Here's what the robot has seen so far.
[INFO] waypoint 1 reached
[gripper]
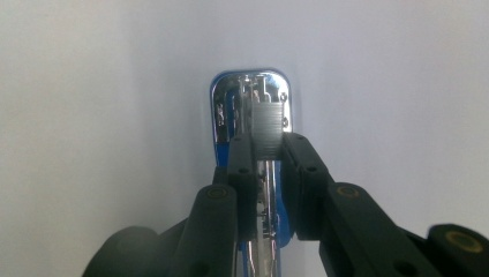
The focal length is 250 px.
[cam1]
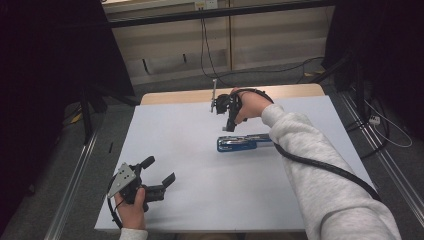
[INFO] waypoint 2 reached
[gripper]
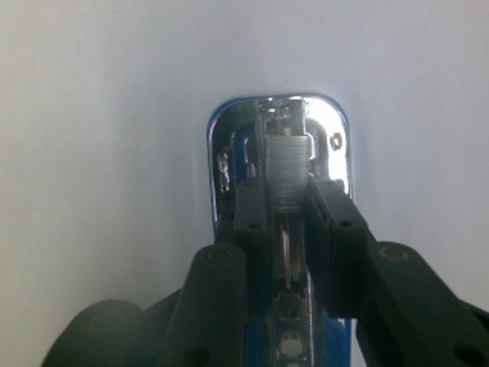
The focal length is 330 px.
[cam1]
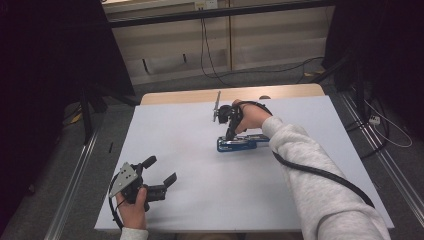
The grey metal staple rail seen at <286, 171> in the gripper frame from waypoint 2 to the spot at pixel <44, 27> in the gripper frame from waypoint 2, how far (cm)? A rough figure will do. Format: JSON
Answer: {"value_cm": 13}
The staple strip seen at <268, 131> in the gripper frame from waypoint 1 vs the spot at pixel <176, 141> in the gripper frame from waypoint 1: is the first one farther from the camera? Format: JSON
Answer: {"value": false}
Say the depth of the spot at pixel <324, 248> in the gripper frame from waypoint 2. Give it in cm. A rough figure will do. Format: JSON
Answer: {"value_cm": 8}
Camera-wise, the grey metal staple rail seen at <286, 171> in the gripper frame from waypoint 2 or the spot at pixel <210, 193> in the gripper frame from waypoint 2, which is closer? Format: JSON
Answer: {"value": "grey metal staple rail seen at <286, 171> in the gripper frame from waypoint 2"}
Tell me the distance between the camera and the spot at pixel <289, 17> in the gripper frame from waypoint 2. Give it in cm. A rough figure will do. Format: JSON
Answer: {"value_cm": 14}
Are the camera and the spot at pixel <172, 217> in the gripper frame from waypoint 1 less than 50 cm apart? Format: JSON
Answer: {"value": true}
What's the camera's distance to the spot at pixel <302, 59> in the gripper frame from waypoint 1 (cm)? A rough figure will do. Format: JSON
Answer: {"value_cm": 18}
